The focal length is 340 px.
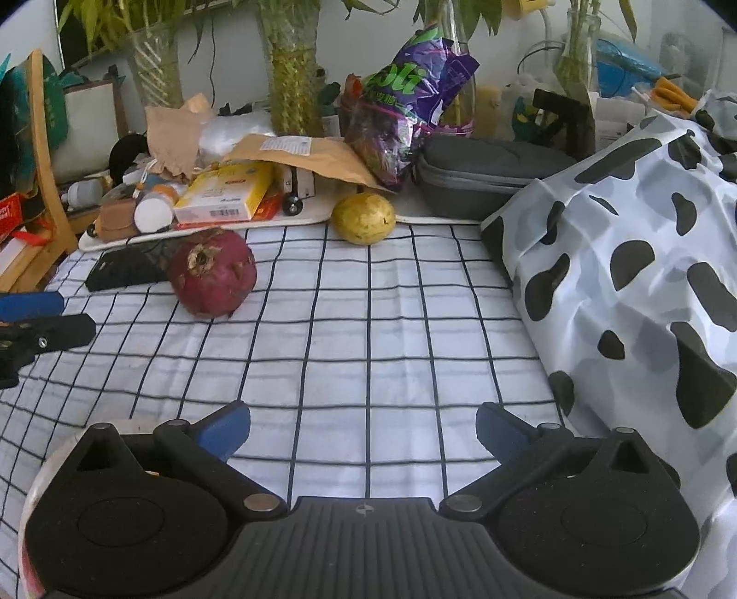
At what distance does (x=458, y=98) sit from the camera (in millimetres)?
407

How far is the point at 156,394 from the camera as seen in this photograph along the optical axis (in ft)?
0.771

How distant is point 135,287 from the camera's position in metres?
0.326

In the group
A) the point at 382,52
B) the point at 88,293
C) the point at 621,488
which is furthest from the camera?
the point at 382,52

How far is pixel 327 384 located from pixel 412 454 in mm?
78

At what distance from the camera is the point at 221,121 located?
446mm

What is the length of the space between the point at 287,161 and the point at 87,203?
0.765 metres

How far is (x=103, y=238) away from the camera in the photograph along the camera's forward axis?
36.4cm

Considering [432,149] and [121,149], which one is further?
[121,149]

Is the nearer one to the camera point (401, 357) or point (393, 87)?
point (401, 357)

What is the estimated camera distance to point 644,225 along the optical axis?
0.734 feet

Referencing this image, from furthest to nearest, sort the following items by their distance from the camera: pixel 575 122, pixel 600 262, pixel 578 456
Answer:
pixel 575 122
pixel 600 262
pixel 578 456

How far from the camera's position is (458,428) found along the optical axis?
0.214 meters

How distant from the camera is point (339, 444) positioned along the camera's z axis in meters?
0.210

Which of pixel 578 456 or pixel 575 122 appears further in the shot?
pixel 575 122

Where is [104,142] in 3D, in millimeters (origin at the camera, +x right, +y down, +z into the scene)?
(-738, -508, 669)

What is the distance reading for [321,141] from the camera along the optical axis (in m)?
0.403

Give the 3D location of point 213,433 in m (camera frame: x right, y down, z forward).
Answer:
(-0.047, 0.035, 0.096)

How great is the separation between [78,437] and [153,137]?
1.223ft

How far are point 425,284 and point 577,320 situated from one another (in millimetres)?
138

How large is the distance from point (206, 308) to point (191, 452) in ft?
0.724

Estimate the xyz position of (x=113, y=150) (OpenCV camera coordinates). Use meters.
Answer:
(-0.670, -0.453, 0.651)

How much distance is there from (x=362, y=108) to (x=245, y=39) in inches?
27.95
